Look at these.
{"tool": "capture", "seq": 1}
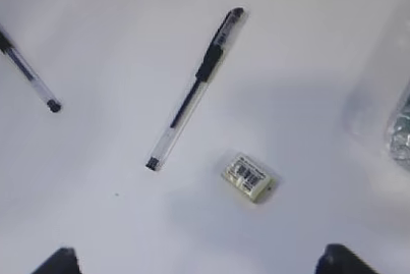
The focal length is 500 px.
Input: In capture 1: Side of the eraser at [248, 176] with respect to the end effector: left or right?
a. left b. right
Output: b. right
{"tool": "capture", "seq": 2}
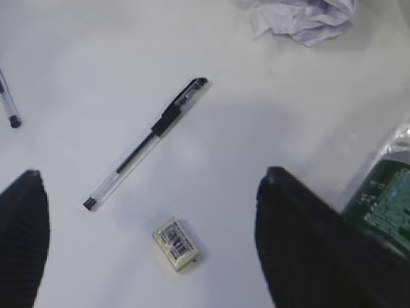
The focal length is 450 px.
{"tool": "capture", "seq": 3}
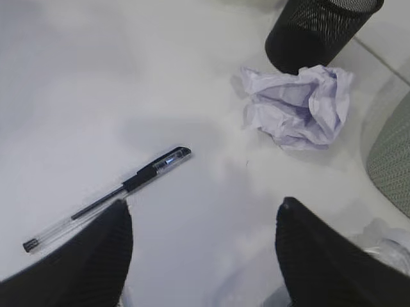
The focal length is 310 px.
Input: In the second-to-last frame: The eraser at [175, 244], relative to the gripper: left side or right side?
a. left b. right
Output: b. right
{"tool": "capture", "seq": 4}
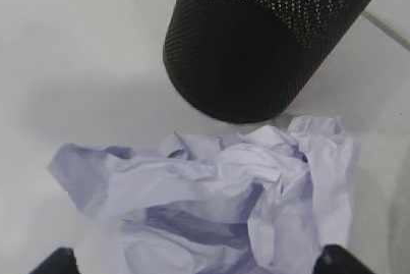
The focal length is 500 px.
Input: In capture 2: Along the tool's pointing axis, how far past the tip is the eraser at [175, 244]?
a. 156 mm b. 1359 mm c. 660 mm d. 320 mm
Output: a. 156 mm
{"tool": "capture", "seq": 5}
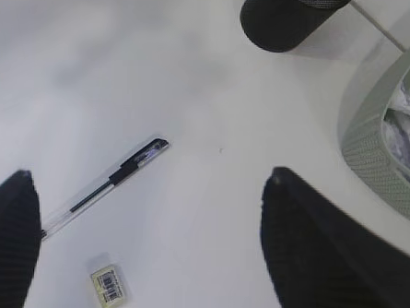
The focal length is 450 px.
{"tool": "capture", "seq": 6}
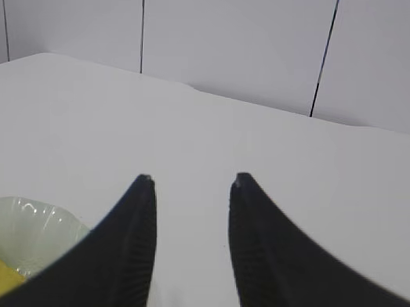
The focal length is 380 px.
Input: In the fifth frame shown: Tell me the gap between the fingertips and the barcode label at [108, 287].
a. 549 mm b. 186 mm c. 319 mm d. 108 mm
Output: c. 319 mm
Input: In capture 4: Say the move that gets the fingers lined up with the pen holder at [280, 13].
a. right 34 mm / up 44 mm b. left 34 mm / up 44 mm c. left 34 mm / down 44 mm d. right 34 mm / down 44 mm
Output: a. right 34 mm / up 44 mm
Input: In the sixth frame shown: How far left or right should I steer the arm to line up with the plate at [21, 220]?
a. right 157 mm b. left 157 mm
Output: b. left 157 mm
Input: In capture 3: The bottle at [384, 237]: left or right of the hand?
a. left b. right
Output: b. right
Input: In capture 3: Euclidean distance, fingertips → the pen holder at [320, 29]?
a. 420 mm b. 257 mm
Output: b. 257 mm
